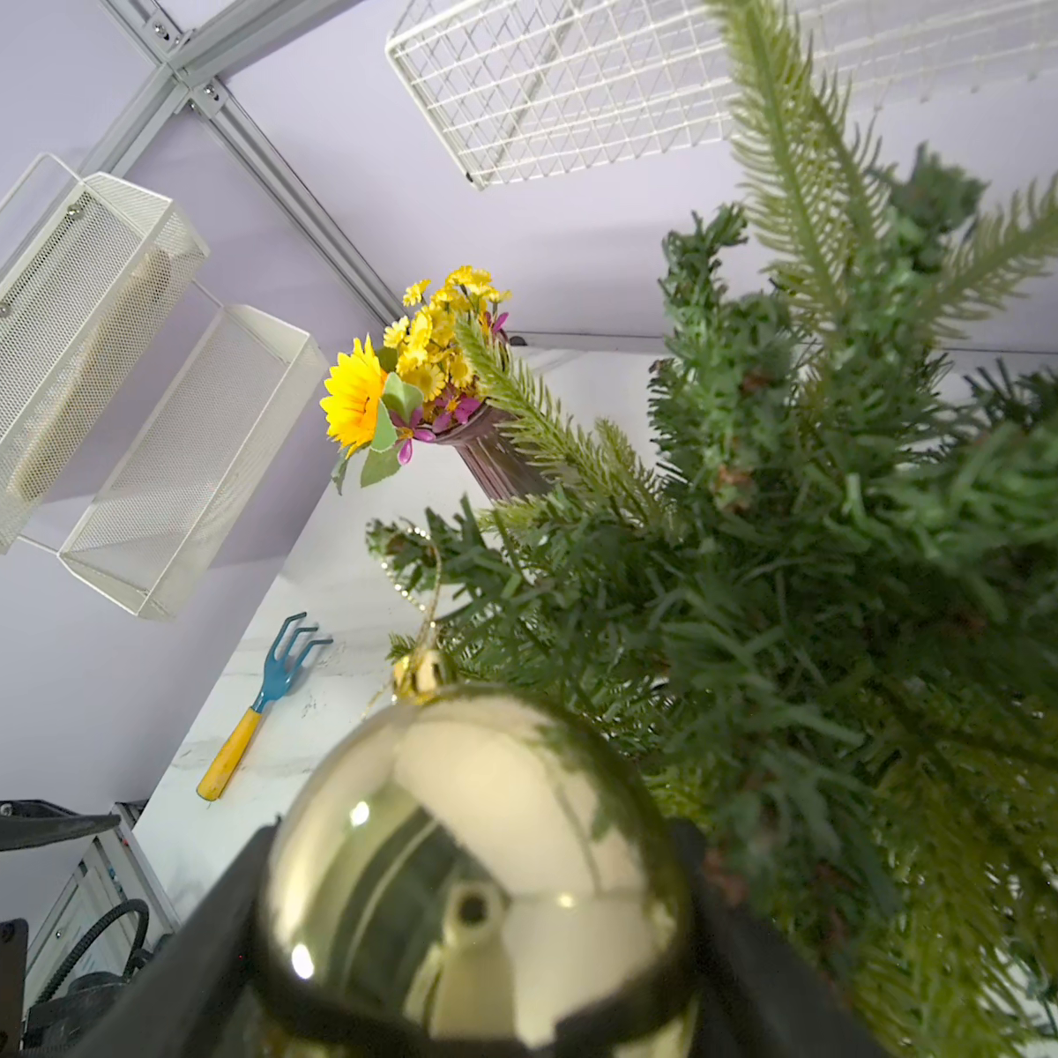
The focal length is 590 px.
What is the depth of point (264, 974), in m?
0.065
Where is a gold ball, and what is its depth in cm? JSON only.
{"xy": [475, 901], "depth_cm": 5.9}
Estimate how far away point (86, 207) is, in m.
0.586
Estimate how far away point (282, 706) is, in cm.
68.4
